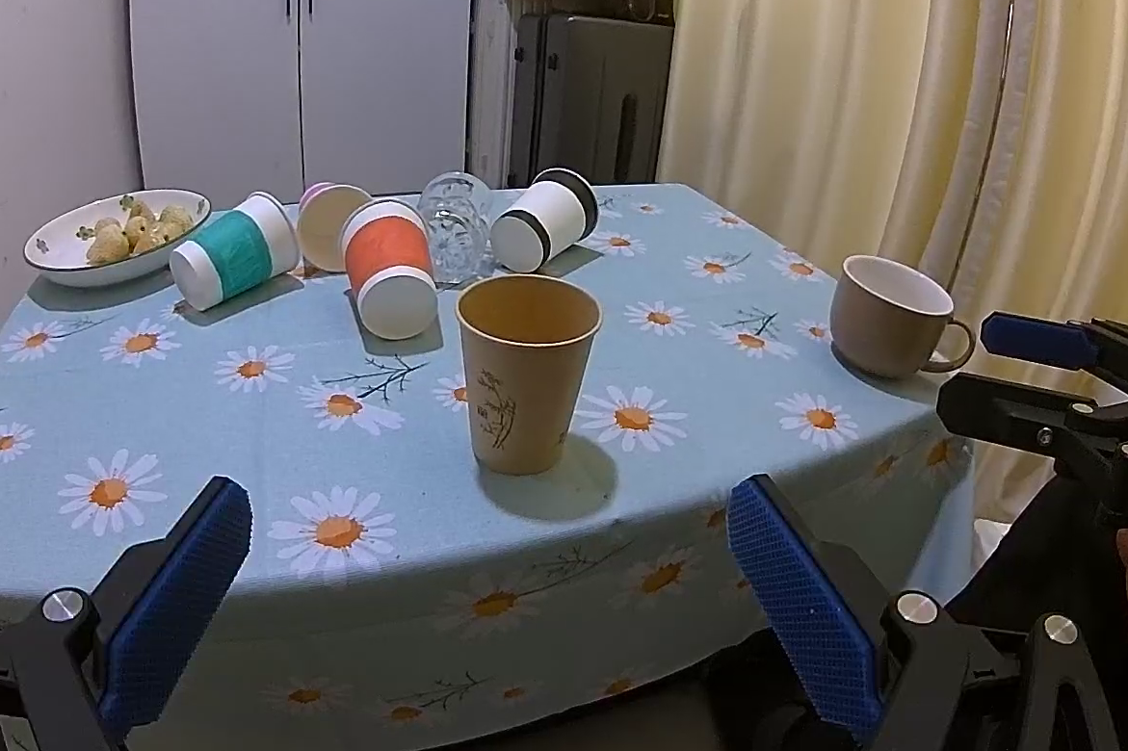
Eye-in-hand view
Using the usual image convention with the origin at the top-left corner, which has a greater row index: the beige mug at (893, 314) or the brown paper cup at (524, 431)?
a: the brown paper cup b: the beige mug
a
Nudging the beige mug so it sits further from the image's vertical centre line means moving it which way, right or left?
a: right b: left
a
When pixel columns are numbered from the right, which object has the smaller column index, the beige mug or the brown paper cup?
a: the brown paper cup b: the beige mug
b
